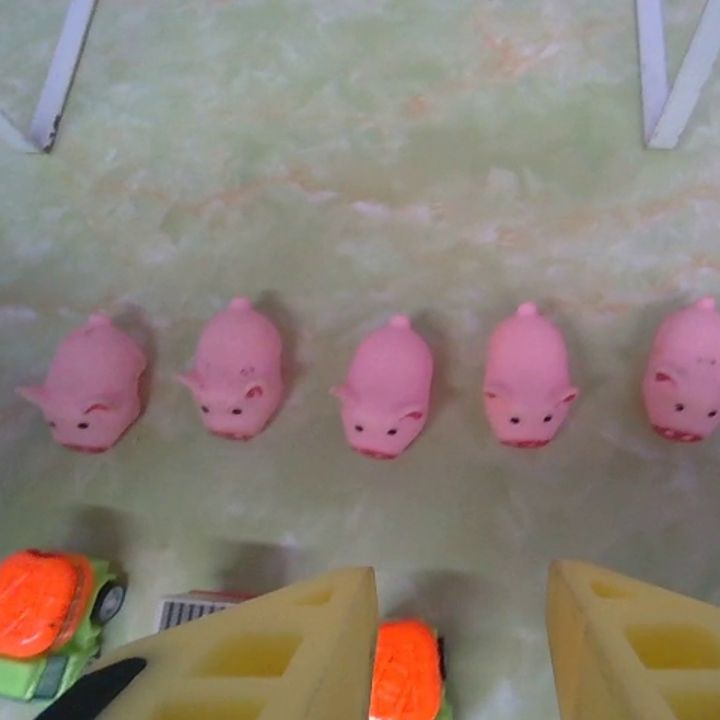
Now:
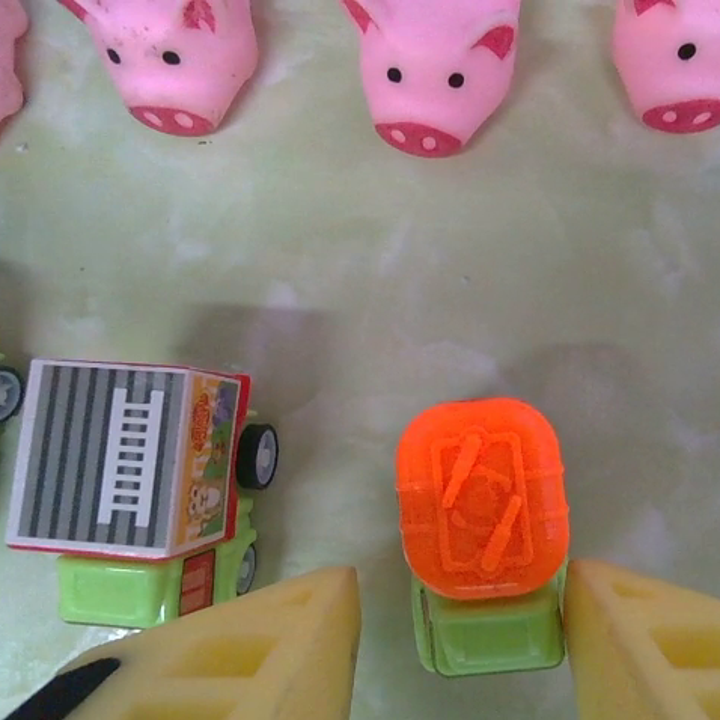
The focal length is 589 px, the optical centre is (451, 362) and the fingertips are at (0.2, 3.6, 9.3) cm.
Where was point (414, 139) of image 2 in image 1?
[370, 454]
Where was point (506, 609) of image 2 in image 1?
out of view
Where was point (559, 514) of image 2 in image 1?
[433, 689]
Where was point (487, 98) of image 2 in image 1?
[409, 436]
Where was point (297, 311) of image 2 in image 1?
[297, 548]
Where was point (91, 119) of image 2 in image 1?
[179, 423]
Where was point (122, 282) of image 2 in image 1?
[191, 527]
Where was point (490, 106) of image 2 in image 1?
[412, 436]
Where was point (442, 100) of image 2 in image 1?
[384, 439]
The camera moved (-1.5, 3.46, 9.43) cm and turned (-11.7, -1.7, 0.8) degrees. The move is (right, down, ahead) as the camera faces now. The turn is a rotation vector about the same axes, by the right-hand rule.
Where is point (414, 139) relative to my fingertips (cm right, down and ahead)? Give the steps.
Match in image 1: (370, 454)
Lens distortion: small
Corrected for the turn = (370, 454) rotated by (11.7, 1.7, -0.8) degrees = (389, 334)
Parallax in y = 334 − 139 = 195 px
Pixels from centre = 334 − 362 = -28 px
Depth = (focal length × move down − pixels from centre × move ahead) / parallax = (589 × 3.46 − (-28) × 9.43) / 195 = (2037.94 − (-264.04)) / 195 = 2301.98 / 195 = 11.8 cm
Right of the camera = (x − centre x) × depth / focal length = (414 − 451) × 11.8 / 589 = -0.7 cm
Down from the camera = (y − centre y) × depth / focal length = (139 − 362) × 11.8 / 589 = -4.5 cm
Offset = (right, down, depth) − fingertips = (-0.7, -4.5, 11.8) − (0.2, 3.6, 9.3) = (-0.9, -8.1, 2.5) cm
Would closing now pinch that exact spot? no
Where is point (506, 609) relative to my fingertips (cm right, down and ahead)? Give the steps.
Match in image 1: out of view, so can't triangulate
Depth ≈ 8.9 cm
Right of the camera = (x − centre x) × depth / focal length = (506 − 451) × 8.9 / 589 = 0.8 cm
Down from the camera = (y − centre y) × depth / focal length = (609 − 362) × 8.9 / 589 = 3.7 cm
Offset = (right, down, depth) − fingertips = (0.8, 3.7, 8.9) − (0.2, 3.6, 9.3) = (0.6, 0.1, -0.4) cm
Would closing now pinch that exact spot? yes
